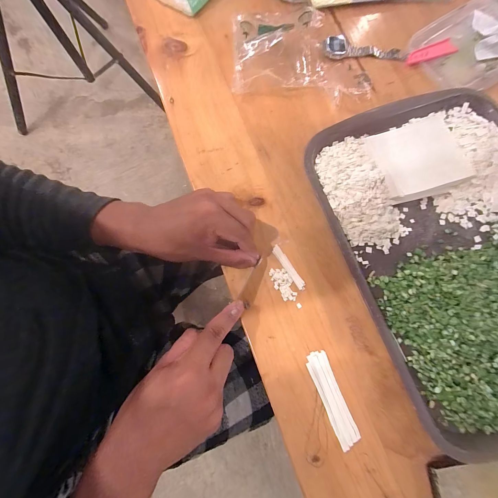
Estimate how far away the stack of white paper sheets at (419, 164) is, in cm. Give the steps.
Edges: (385, 181), (458, 144)
Real span across the view: about 11.0 cm
Apparent span = sqrt((458 - 385)^2 + (181 - 144)^2) = 82 px
Focal length: about 250 px
Depth = focal length * real span / apparent span = 250 * 11.0 / 82 = 33.5 cm
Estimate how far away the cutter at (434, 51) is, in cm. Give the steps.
Edges: (405, 61), (456, 46)
Real span across the view: about 8.2 cm
Apparent span = sqrt((456 - 405)^2 + (61 - 46)^2) = 53 px
Depth = focal length * real span / apparent span = 250 * 8.2 / 53 = 38.7 cm
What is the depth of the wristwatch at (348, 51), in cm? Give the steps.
Edges: (323, 53), (406, 54)
Real span across the view: about 12.6 cm
Apparent span = sqrt((406 - 323)^2 + (54 - 53)^2) = 83 px
Depth = focal length * real span / apparent span = 250 * 12.6 / 83 = 38.0 cm
